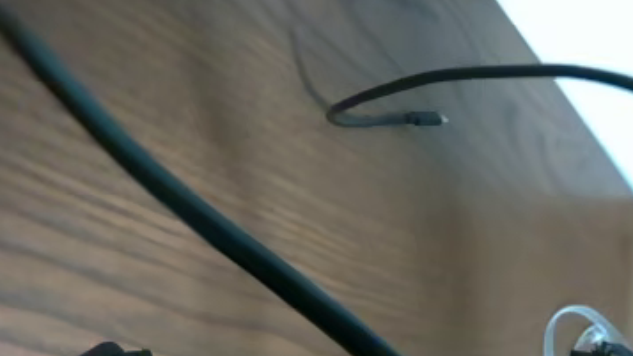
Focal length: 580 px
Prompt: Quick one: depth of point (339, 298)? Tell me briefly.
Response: The camera is 33.4 centimeters from point (339, 298).

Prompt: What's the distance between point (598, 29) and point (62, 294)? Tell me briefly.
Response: Roughly 45.5 centimeters.

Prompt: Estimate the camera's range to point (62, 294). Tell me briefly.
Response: Point (62, 294) sits about 22.0 centimeters away.

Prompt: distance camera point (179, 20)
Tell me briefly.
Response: Around 25.5 centimeters.

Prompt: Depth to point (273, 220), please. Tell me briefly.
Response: 29.6 centimeters from the camera.

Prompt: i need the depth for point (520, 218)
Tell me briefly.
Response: Around 51.4 centimeters.

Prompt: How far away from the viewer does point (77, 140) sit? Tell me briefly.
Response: Depth: 22.3 centimeters.

